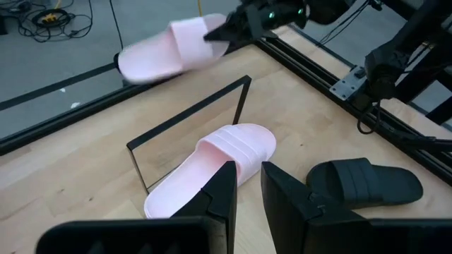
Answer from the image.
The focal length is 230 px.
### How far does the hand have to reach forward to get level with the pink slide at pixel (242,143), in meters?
0.24

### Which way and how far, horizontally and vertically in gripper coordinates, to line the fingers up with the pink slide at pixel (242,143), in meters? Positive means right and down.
0.01, 0.09

